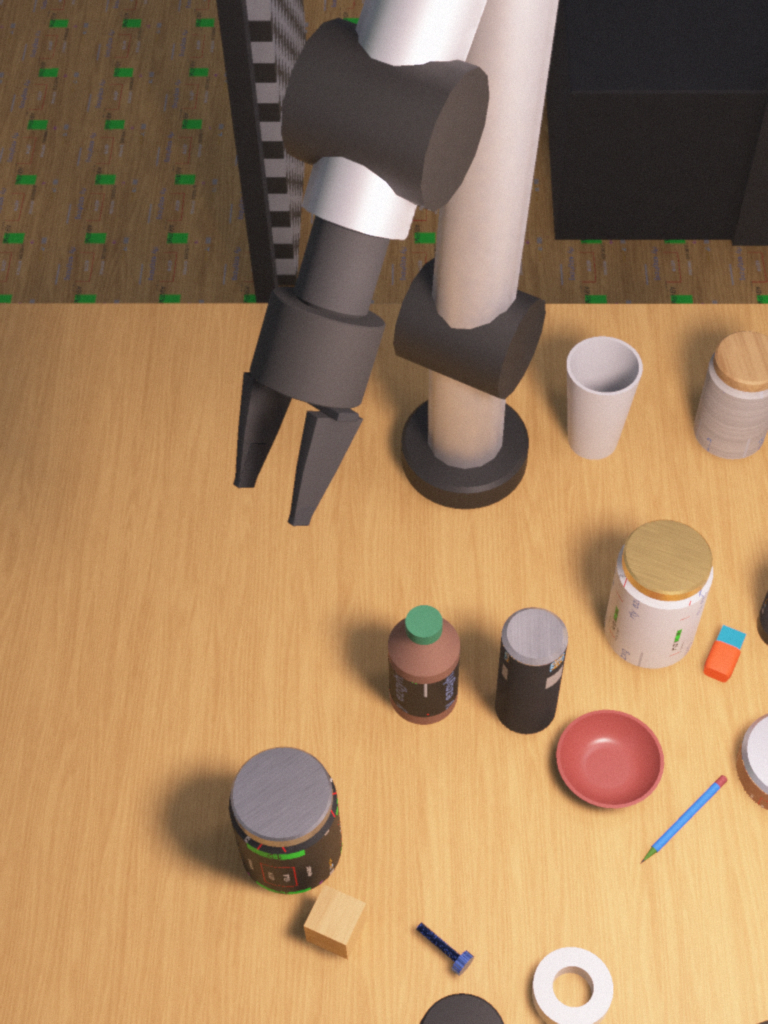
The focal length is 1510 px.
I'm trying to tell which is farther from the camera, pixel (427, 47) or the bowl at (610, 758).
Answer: the bowl at (610, 758)
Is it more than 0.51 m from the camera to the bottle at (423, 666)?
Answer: yes
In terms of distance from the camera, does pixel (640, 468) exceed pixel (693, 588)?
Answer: yes
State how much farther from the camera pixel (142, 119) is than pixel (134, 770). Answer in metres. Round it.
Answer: about 1.8 m
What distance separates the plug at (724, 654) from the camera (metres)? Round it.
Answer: about 1.3 m
